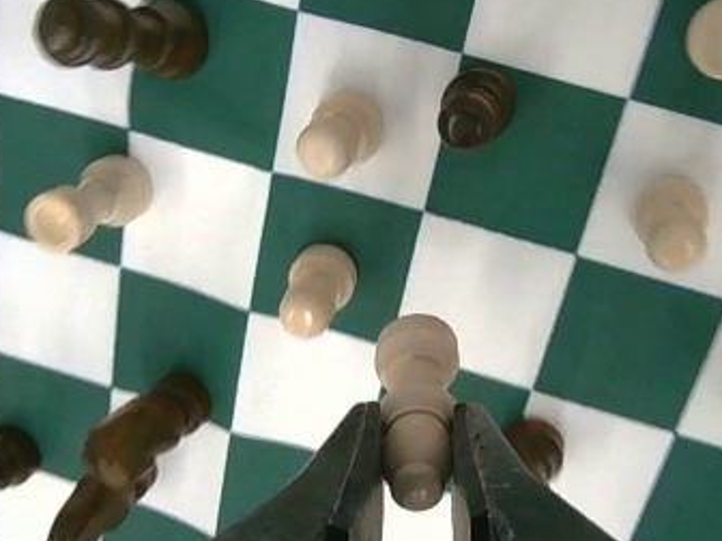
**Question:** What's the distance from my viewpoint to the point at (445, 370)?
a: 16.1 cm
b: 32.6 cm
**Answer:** a: 16.1 cm

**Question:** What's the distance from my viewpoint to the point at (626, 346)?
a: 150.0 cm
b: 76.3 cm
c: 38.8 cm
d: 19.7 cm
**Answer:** d: 19.7 cm

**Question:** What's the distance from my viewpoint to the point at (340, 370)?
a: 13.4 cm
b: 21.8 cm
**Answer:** b: 21.8 cm

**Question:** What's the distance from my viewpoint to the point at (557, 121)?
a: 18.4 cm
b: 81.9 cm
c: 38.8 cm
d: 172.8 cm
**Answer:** a: 18.4 cm

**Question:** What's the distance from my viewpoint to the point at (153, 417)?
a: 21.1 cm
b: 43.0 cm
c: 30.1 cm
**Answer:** a: 21.1 cm

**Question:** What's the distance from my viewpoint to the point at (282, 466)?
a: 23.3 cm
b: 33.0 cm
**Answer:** a: 23.3 cm

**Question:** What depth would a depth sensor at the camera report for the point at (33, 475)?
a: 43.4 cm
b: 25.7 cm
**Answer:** b: 25.7 cm

